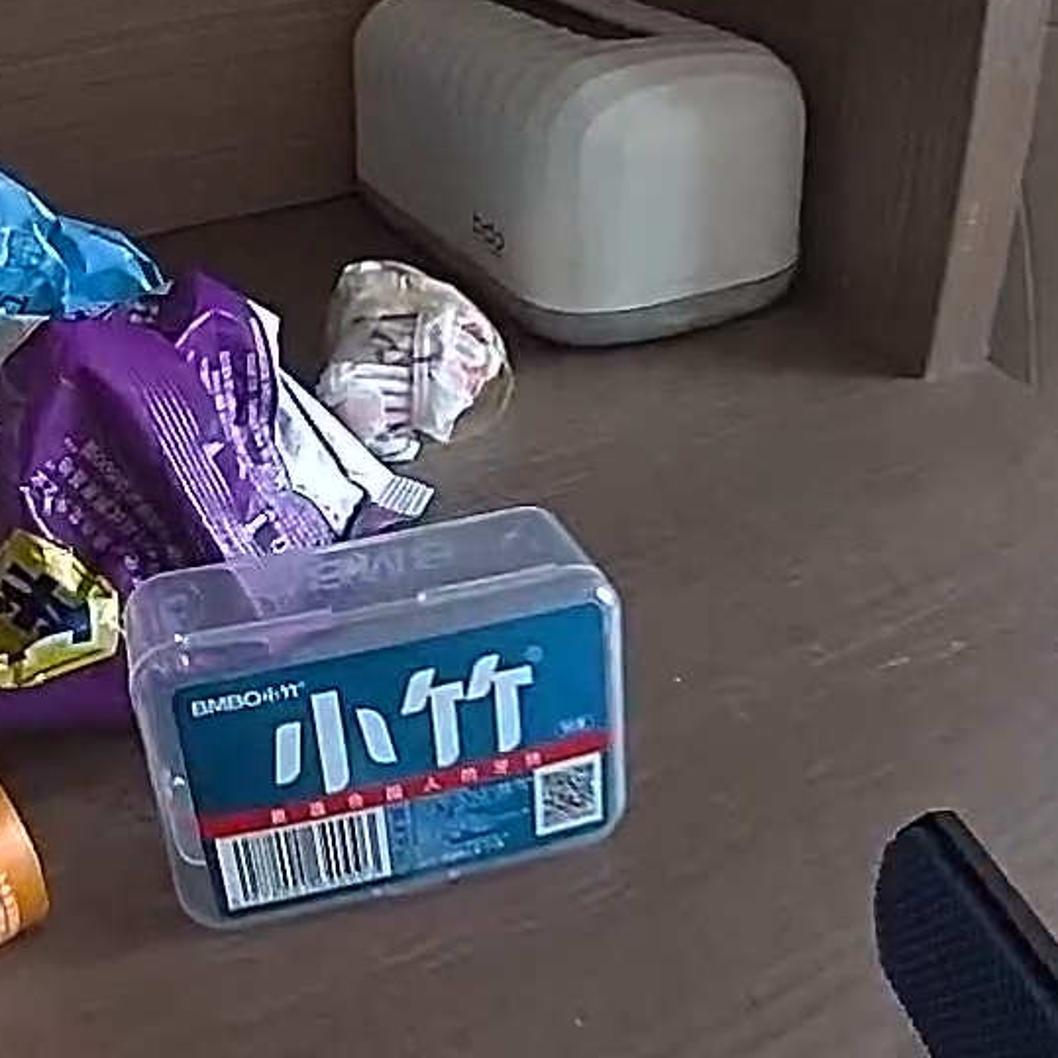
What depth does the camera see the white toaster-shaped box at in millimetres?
339 mm.
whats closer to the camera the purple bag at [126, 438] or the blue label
The blue label.
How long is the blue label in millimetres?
73 mm.
